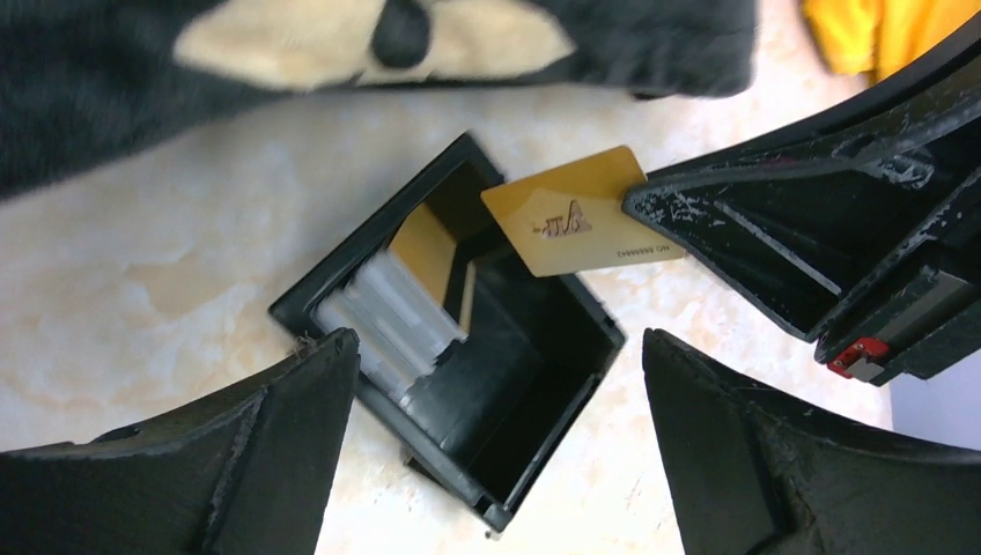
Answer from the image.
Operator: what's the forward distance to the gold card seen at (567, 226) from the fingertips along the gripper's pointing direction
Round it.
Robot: 0.07 metres
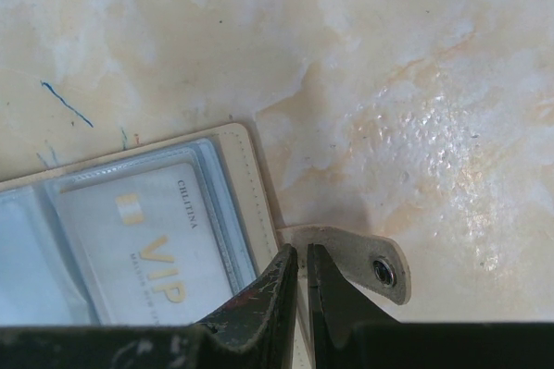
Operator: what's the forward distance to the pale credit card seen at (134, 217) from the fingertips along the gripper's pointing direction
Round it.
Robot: 0.01 metres
